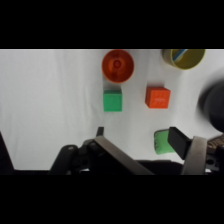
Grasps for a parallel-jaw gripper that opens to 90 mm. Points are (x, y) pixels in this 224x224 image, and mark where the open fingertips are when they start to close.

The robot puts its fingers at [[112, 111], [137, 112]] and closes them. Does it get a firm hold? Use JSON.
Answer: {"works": false, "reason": "finger_hits_object"}

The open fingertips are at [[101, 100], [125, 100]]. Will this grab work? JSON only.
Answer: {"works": true}

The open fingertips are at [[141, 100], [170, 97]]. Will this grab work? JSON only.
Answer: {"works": true}

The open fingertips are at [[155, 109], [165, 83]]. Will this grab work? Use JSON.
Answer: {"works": true}

